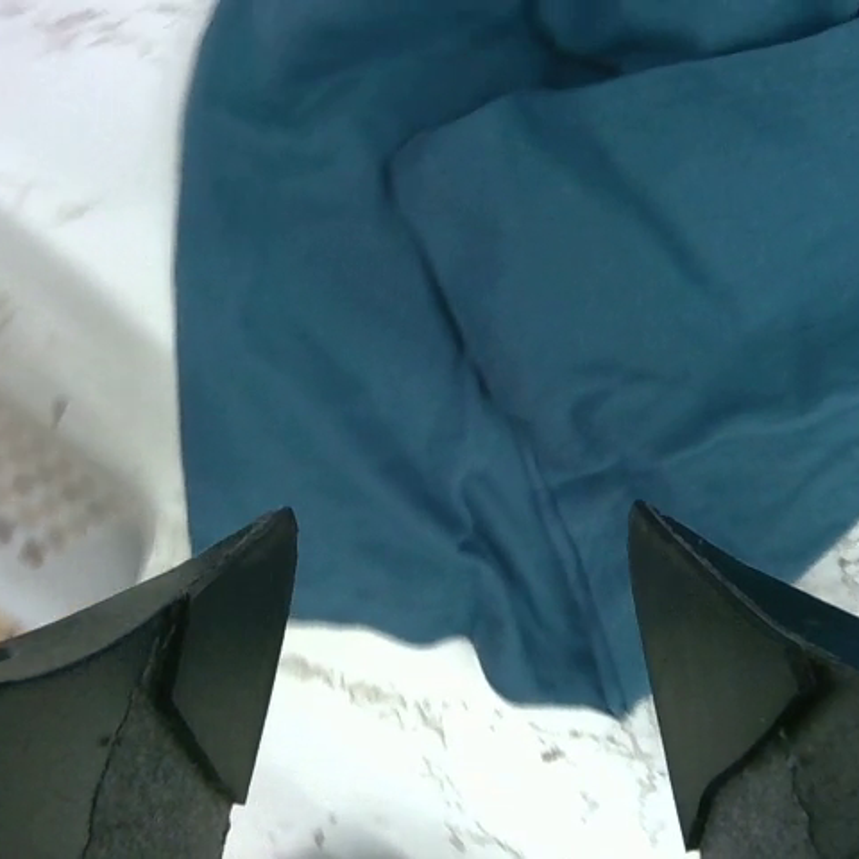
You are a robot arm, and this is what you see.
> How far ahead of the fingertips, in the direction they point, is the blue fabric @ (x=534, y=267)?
Around 9.9 centimeters.
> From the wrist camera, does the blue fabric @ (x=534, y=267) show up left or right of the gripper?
Right.
